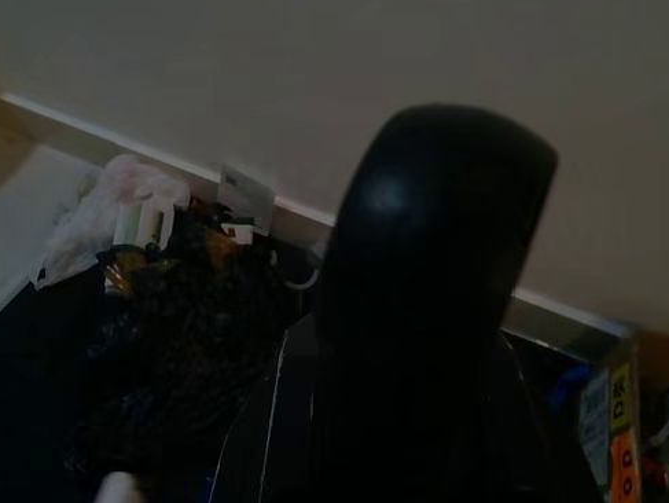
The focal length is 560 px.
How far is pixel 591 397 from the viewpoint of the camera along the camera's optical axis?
64.0 cm

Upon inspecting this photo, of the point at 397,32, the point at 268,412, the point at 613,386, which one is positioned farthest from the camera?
the point at 613,386

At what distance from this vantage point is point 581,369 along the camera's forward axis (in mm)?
674

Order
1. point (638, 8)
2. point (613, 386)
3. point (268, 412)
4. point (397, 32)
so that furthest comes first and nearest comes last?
point (613, 386) > point (397, 32) > point (638, 8) > point (268, 412)

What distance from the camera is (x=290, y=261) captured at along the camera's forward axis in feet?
2.538

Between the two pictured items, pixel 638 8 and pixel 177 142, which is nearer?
pixel 638 8

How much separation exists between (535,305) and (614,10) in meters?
0.374

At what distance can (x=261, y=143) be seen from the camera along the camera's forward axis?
679 millimetres

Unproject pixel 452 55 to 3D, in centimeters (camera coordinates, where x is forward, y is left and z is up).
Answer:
(46.7, -10.0, 16.6)

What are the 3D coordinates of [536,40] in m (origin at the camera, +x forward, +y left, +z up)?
(0.427, -0.157, 0.164)

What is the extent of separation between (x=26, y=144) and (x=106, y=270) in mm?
373

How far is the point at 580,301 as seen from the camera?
2.130 feet

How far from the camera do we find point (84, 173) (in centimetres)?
85.5

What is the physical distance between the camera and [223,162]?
29.26 inches

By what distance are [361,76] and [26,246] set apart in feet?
1.806

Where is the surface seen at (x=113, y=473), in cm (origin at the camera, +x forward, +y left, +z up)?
(61.2, 23.7, -23.7)

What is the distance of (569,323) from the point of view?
2.209 ft

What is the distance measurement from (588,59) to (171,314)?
487mm

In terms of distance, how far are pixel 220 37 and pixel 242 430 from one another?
1.833ft

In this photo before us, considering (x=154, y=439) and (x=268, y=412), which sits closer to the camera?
(x=268, y=412)

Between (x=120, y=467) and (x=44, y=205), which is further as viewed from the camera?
(x=44, y=205)

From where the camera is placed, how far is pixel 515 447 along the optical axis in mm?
68

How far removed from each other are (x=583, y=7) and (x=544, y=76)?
0.064 m
